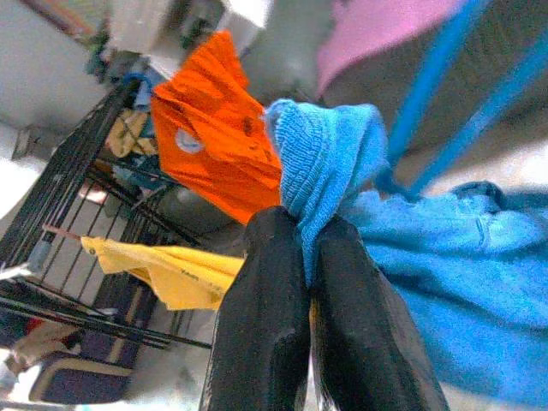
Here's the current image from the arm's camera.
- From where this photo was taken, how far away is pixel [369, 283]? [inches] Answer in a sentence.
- Pixel [369, 283] lies at roughly 2.6 inches from the camera.
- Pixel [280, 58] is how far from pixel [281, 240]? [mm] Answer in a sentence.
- Pixel [281, 240] and pixel [280, 58] are 932 millimetres apart.
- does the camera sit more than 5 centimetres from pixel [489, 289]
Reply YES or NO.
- YES
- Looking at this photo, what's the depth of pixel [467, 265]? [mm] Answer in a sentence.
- The z-distance from the camera to pixel [467, 265] is 121 millimetres.
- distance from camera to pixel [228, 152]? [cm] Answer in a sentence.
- Relative to the camera, pixel [228, 152] sits at a depth of 85.3 centimetres.
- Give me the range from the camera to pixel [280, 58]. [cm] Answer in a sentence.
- Measured from the camera, pixel [280, 58] is 91.6 centimetres away.
